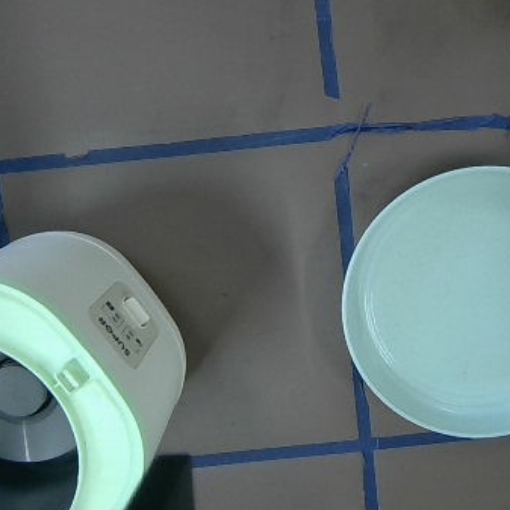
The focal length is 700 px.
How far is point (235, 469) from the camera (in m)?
0.541
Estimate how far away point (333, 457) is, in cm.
54.0
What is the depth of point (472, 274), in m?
0.505
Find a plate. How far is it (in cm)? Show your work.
Pixel: (486, 283)
Endpoints: (483, 167), (483, 436)
Size in pixels = 436 - 167 = 269 px
Real size ≈ 19.8 cm
Distance from the camera = focal length · real size / size in pixels = 700 · 19.8 / 269 = 51.5 cm
